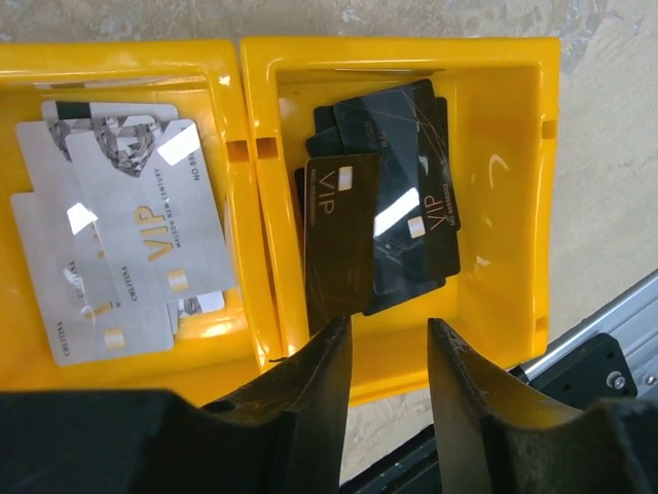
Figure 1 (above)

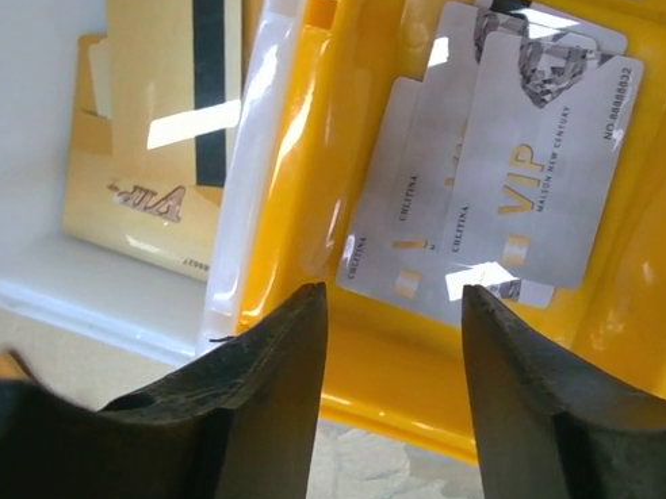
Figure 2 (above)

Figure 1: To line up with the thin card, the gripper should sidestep left.
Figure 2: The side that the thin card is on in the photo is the right.
